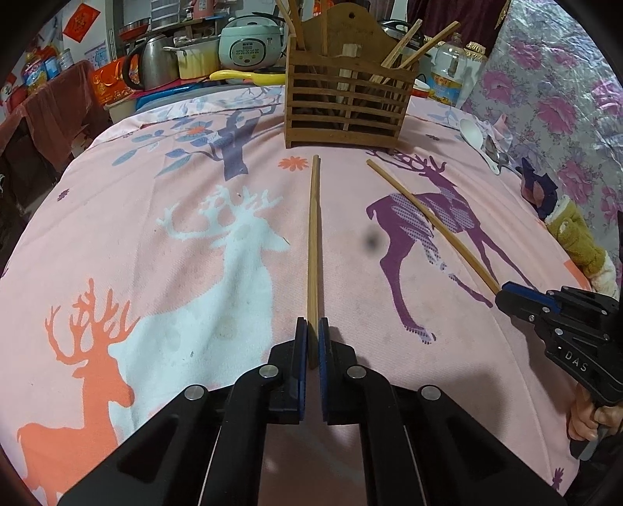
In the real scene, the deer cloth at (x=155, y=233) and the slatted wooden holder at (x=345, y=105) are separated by 22.9 centimeters, point to point.
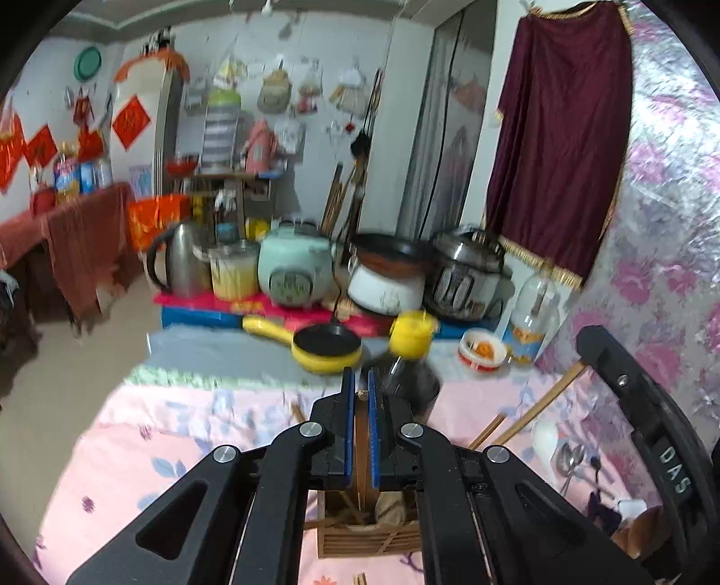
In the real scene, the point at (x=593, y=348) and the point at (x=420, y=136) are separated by 212.1 centimeters, point to point.
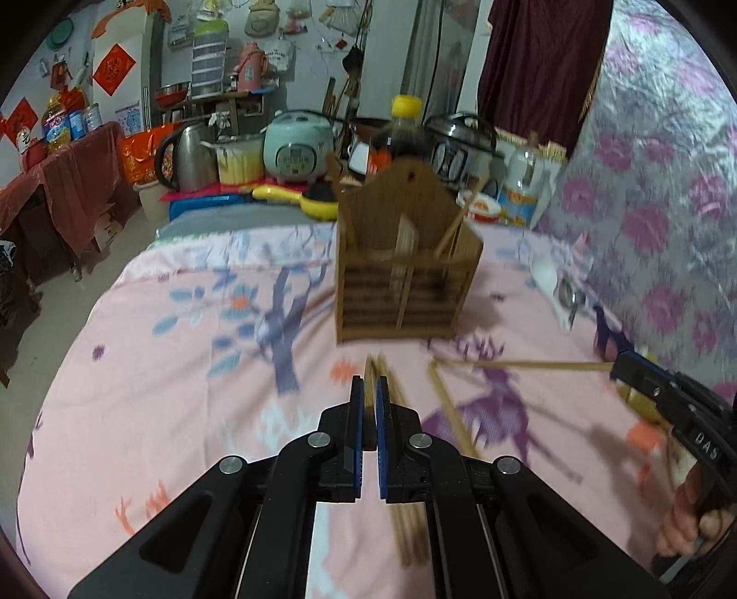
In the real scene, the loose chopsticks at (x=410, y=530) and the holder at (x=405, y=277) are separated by 23.1 centimeters, point to point.
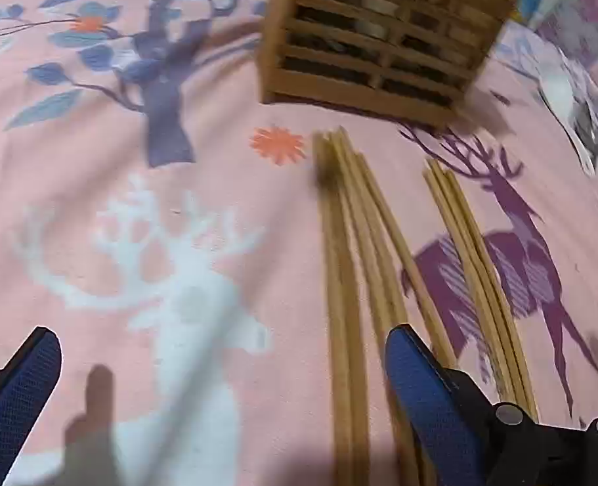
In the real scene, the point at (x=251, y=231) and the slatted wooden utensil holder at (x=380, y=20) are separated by 14.2 centimeters, point to point.
